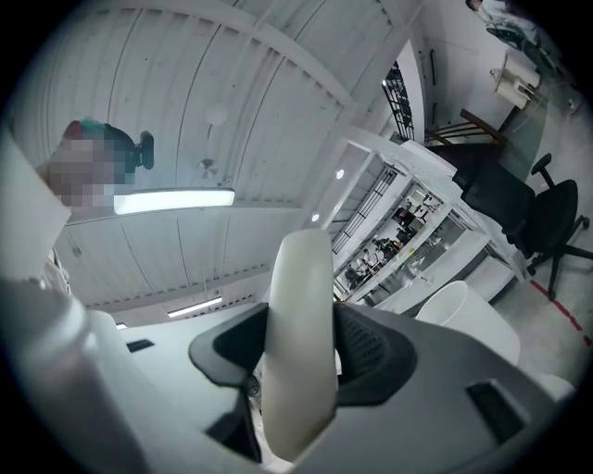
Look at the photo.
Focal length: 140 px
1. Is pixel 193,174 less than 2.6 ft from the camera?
No
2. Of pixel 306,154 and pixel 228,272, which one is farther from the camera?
pixel 228,272
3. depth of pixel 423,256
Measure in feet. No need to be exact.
10
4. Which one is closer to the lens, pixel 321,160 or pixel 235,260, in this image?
pixel 321,160
